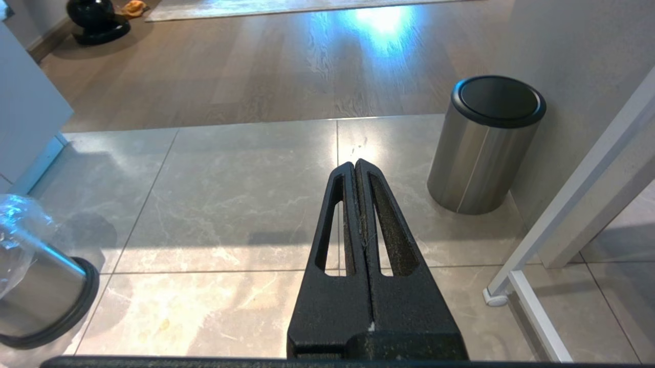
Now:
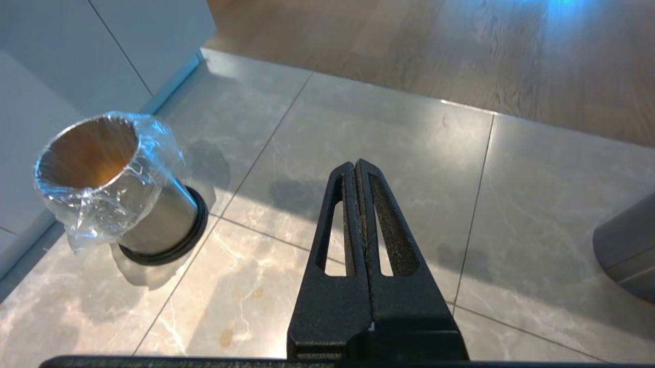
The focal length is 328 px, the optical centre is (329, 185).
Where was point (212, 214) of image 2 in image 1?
[103, 274]
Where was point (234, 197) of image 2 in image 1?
[123, 251]
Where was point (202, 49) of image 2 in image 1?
[64, 133]
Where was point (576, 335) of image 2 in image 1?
[433, 256]
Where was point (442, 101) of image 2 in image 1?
[295, 121]
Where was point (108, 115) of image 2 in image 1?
out of view
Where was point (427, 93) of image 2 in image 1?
[282, 119]
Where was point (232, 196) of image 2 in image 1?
[121, 251]
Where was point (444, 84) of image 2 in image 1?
[294, 108]
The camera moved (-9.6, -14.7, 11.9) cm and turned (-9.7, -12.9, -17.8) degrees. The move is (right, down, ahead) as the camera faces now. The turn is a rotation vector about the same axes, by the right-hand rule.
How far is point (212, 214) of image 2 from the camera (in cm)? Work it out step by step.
In image 1: (103, 274)
Lens distortion: small
Without the rotation = (103, 274) rotated by (9.7, 12.9, 17.8) degrees = (194, 158)
Parallax in y = 158 − 214 = -56 px
Pixels from centre = 158 − 185 = -27 px
Depth = (focal length × move down − pixels from centre × move ahead) ÷ parallax = (328 × (-14.7) − (-27) × 11.9) ÷ (-56) = (-4821.6 − (-321.3)) ÷ (-56) = -4500.3 ÷ (-56) = 80.4 cm
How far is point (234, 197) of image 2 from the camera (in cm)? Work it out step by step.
In image 1: (123, 251)
Lens distortion: small
Without the rotation = (123, 251) rotated by (9.7, 12.9, 17.8) degrees = (214, 143)
Parallax in y = 143 − 197 = -54 px
Pixels from centre = 143 − 185 = -42 px
Depth = (focal length × move down − pixels from centre × move ahead) ÷ parallax = (328 × (-14.7) − (-42) × 11.9) ÷ (-54) = (-4821.6 − (-499.8)) ÷ (-54) = -4321.8 ÷ (-54) = 80.0 cm
